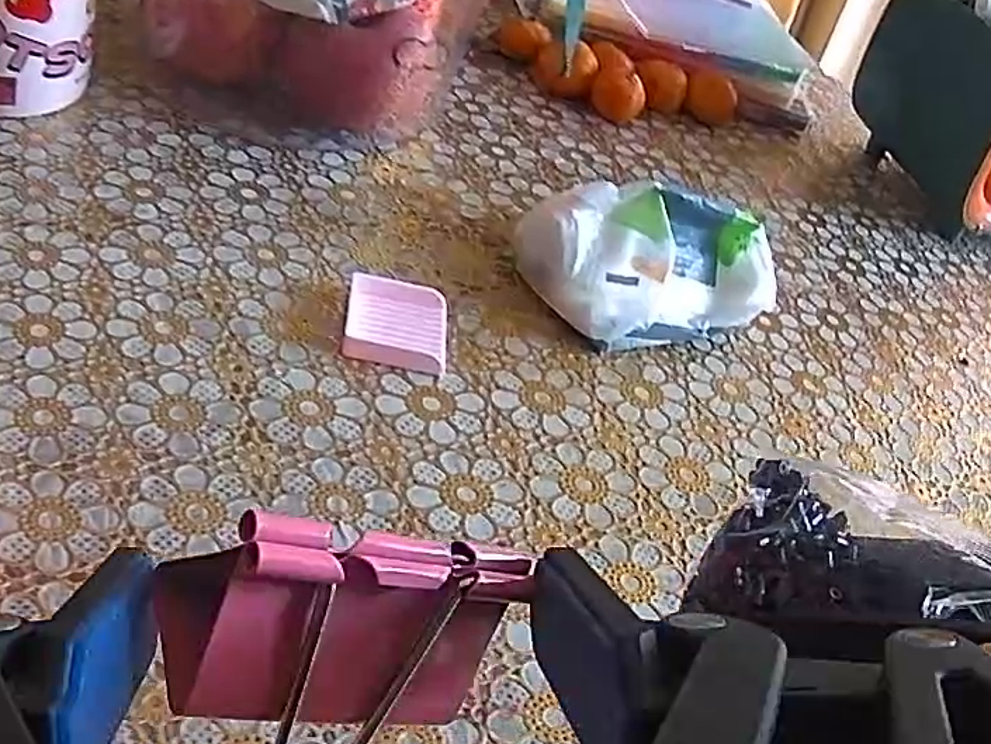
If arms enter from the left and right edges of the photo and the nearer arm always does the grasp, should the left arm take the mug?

yes

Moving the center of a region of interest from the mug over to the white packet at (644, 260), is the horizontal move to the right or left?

right

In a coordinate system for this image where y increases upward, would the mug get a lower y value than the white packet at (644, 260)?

no

